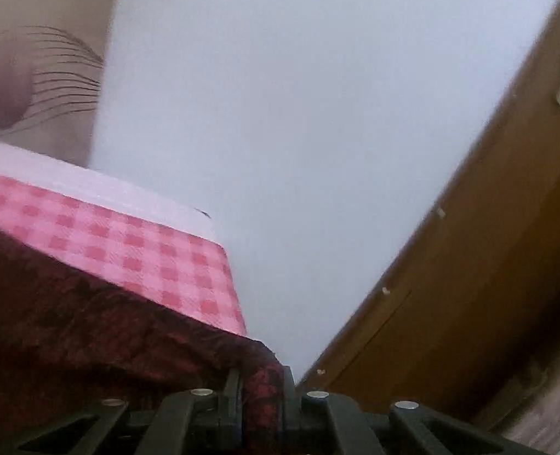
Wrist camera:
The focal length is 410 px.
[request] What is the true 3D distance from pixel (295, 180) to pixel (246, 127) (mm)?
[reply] 73
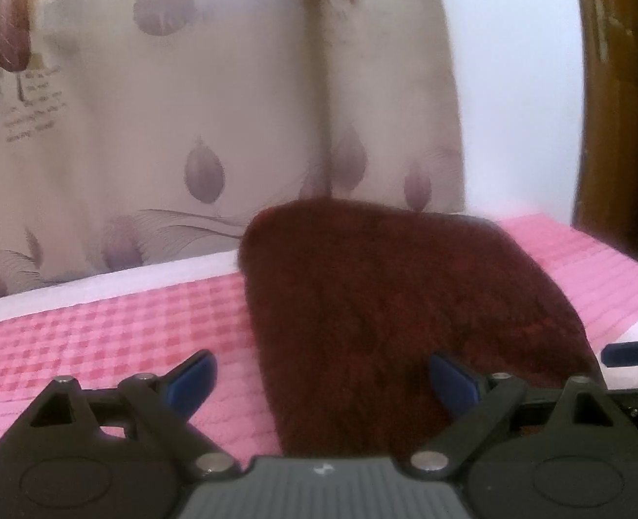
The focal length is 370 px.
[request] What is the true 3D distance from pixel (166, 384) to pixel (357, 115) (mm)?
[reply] 417
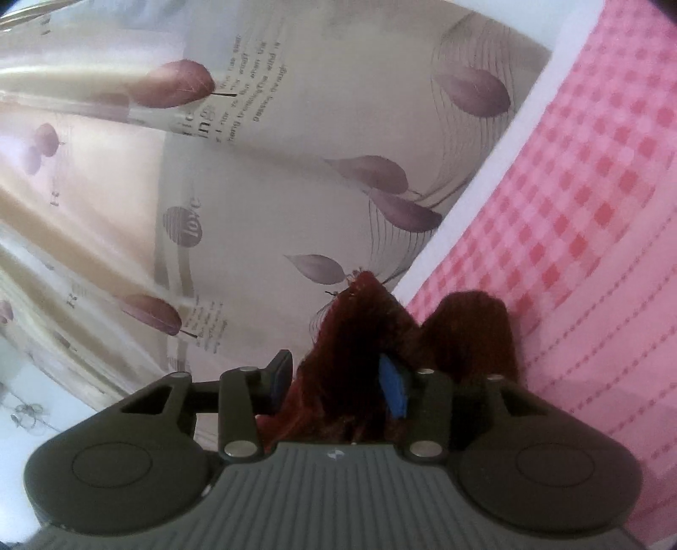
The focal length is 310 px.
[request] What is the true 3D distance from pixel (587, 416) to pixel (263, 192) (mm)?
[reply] 409
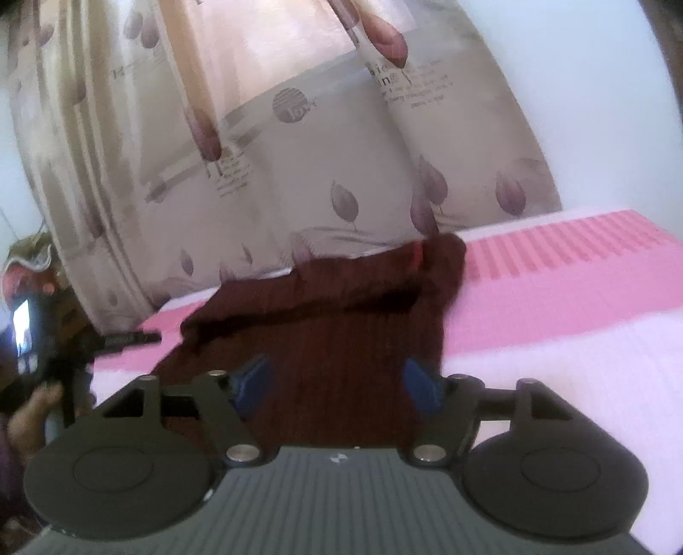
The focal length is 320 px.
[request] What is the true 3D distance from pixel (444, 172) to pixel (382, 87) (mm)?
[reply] 178
